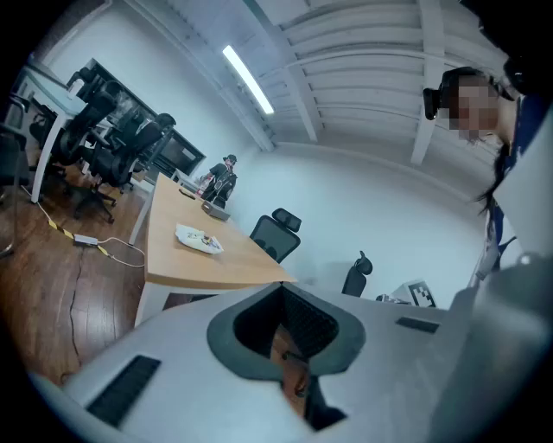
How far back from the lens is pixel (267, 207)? 230.0 centimeters
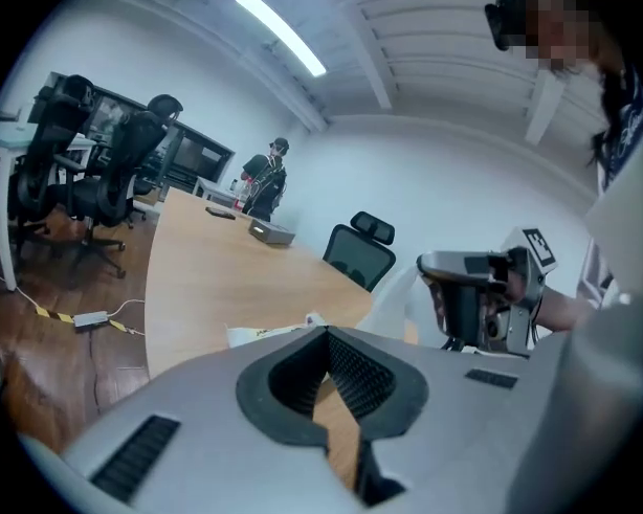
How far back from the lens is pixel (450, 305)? 14.5 centimeters
